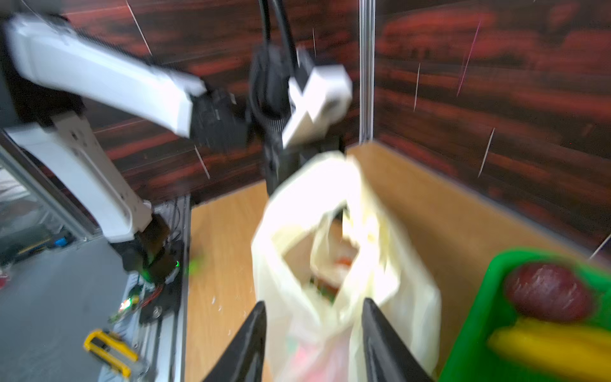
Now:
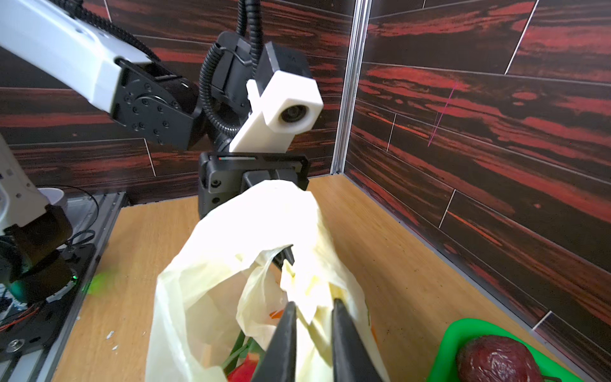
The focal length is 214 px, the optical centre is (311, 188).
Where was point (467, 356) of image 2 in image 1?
[513, 280]
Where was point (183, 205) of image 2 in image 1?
[237, 197]
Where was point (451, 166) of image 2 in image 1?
[486, 105]
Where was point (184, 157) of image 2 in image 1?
[228, 157]
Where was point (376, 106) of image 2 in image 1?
[397, 61]
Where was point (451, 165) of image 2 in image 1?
[486, 104]
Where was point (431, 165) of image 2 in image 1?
[464, 109]
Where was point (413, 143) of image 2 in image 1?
[442, 90]
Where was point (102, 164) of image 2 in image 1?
[169, 177]
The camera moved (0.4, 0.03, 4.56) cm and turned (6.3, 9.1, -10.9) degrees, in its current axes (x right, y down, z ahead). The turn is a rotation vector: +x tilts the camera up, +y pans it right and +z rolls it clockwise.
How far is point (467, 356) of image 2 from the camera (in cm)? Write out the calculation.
Match in image 1: (513, 280)
Lens distortion: small, but non-square pixels can throw off triangulation
Depth ≈ 25.8 cm
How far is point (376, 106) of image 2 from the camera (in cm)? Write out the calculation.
Match in image 1: (397, 61)
Lens distortion: small, but non-square pixels can throw off triangulation
Depth ≈ 68.7 cm
